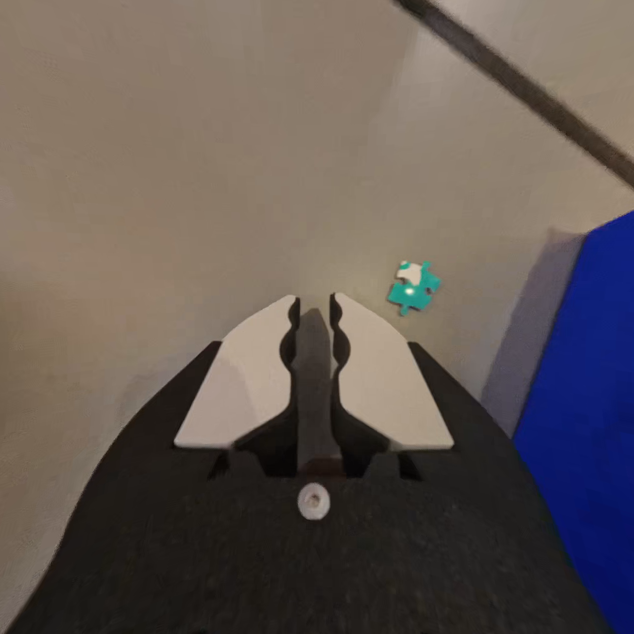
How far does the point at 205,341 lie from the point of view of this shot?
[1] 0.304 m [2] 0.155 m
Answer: 2
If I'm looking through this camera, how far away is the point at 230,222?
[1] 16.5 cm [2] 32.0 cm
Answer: 1
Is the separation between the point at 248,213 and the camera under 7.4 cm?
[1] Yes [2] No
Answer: 2
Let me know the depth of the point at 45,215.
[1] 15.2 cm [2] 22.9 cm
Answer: 1
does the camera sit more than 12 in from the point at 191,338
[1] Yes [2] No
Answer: 2
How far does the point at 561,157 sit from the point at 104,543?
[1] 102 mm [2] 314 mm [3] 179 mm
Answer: 2
